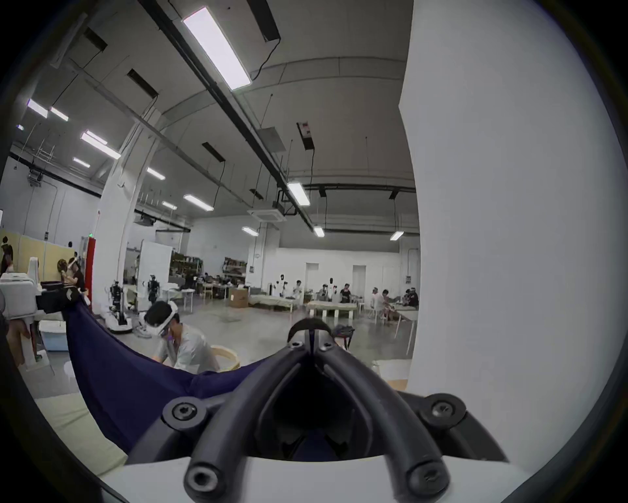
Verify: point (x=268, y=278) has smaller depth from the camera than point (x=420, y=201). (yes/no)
no
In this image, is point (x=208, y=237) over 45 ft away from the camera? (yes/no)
no
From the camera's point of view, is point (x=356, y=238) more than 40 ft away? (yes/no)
no
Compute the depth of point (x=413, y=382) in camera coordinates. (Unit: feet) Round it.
3 ft
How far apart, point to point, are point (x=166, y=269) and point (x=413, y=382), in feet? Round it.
20 ft
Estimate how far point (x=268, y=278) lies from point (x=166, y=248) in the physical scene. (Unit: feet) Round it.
17 ft
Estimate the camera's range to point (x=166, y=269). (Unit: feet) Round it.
14 ft
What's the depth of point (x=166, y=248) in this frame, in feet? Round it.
15 ft
